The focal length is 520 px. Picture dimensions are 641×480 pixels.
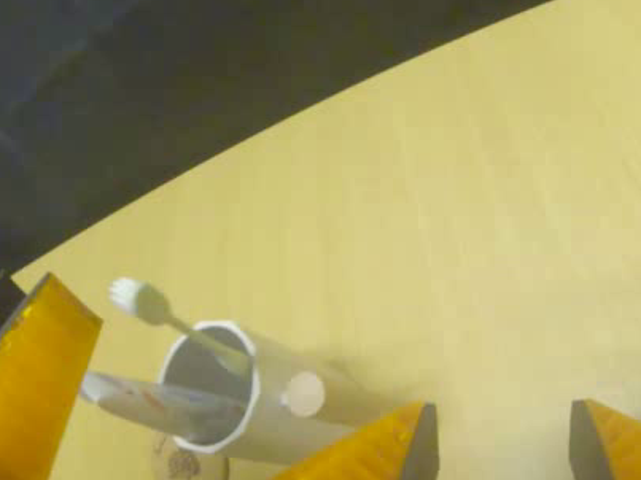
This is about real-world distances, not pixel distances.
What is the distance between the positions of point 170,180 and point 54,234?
0.26m

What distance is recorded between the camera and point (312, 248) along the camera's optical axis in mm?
411

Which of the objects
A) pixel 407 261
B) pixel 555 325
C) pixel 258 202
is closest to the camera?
pixel 555 325

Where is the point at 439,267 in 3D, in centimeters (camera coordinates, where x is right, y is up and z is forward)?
(7.6, -2.0, 32.8)

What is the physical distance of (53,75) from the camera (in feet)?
1.81

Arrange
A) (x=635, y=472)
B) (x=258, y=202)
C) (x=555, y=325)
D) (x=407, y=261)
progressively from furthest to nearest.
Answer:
(x=258, y=202) → (x=407, y=261) → (x=555, y=325) → (x=635, y=472)

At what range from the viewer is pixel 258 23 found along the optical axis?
1.589ft

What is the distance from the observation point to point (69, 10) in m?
0.47

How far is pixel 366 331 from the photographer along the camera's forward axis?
33.3 centimetres

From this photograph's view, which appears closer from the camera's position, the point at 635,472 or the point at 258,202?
the point at 635,472

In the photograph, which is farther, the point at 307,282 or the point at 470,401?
the point at 307,282

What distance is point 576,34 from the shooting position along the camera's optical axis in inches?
14.69

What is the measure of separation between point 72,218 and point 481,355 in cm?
70.7

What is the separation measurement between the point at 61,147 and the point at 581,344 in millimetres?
673

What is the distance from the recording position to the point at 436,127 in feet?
1.34

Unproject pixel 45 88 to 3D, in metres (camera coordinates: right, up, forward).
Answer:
(-0.361, 0.198, 0.567)

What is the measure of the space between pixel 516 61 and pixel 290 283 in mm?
280

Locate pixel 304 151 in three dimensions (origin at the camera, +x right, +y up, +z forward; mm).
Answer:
(-17, 95, 498)

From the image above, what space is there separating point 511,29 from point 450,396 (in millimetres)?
374

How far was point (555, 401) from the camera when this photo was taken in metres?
0.24

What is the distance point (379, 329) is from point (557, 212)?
14.1cm

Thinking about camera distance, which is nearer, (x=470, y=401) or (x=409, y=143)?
(x=470, y=401)

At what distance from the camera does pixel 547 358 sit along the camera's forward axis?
0.25 metres
